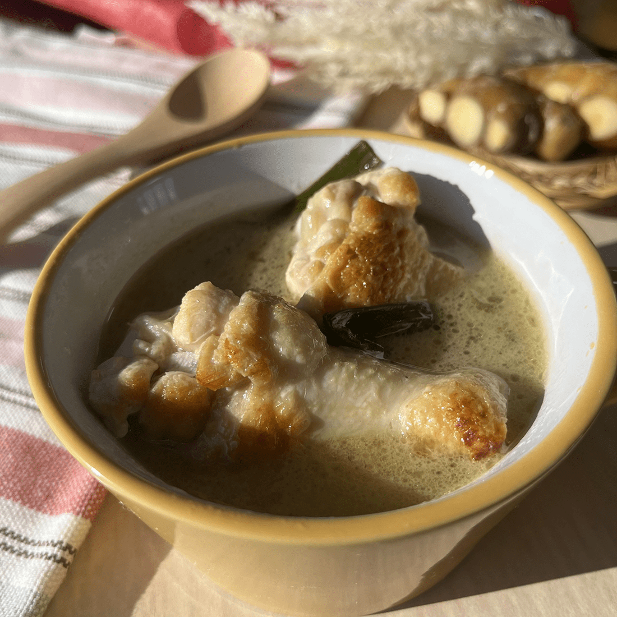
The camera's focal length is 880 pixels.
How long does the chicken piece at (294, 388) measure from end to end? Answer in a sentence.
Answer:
The estimated length of the chicken piece at (294, 388) is 4in.
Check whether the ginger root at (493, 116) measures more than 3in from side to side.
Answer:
no
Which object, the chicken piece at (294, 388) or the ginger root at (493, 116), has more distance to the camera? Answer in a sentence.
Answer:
For the chicken piece at (294, 388) versus the ginger root at (493, 116), the deeper object is the ginger root.
